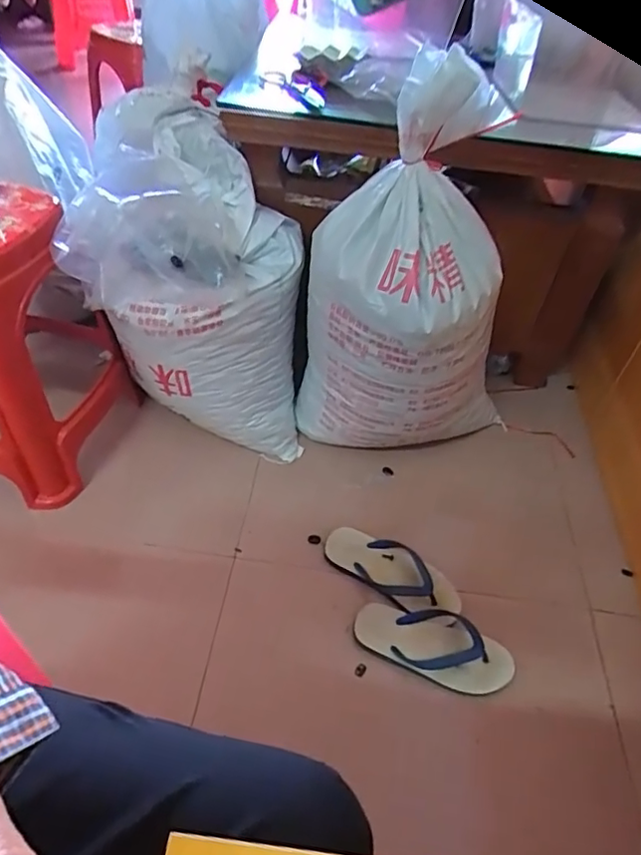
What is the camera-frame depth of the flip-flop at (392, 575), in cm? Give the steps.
Edges: (331, 531), (459, 613)
Physical span across the line of sight ~ 25.3 cm
Span in pixels = sqrt((459 - 331)**2 + (613 - 531)**2) = 152 px
Focal length ~ 560 px
Depth = focal length * physical span / span in pixels = 560 * 25.3 / 152 = 93.2 cm
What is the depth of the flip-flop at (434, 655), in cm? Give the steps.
Edges: (362, 608), (512, 681)
Physical span across the line of sight ~ 25.4 cm
Span in pixels = sqrt((512 - 362)**2 + (681 - 608)**2) = 167 px
Depth = focal length * physical span / span in pixels = 560 * 25.4 / 167 = 85.2 cm
